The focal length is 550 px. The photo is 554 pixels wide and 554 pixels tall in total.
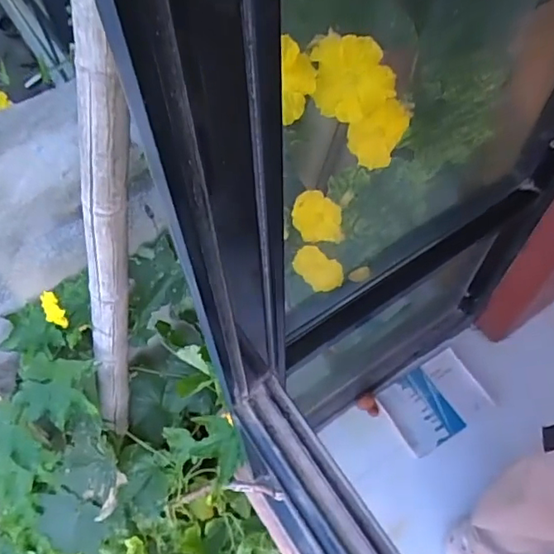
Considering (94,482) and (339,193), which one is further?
(94,482)

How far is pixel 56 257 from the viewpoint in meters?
1.224

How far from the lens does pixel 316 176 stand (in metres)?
1.202

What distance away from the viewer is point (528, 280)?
123.3cm

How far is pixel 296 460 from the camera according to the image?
32.00 inches

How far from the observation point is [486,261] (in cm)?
134.7

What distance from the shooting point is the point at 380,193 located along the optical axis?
3.482 feet

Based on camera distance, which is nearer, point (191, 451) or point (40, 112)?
point (40, 112)

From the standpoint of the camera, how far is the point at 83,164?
84.8 cm

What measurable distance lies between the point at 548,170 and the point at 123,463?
1361mm

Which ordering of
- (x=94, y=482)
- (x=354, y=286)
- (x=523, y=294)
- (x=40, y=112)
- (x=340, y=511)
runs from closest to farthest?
(x=340, y=511)
(x=354, y=286)
(x=40, y=112)
(x=523, y=294)
(x=94, y=482)

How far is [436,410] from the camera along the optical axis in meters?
1.439

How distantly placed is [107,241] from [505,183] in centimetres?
78.7

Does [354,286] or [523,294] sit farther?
[523,294]

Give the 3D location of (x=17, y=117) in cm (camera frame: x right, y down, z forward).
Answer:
(-51.2, -31.4, 109.5)

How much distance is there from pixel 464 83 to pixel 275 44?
1.620 feet

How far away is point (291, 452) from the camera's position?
0.816 meters

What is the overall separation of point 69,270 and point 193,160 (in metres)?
0.974

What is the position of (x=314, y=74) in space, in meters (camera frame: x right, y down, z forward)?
(0.044, -0.238, 0.651)

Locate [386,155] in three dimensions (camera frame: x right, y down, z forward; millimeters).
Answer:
(136, -151, 687)

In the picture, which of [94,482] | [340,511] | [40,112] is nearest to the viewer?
[340,511]

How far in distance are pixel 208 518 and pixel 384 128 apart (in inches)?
57.84

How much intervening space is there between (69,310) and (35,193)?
13.19 inches
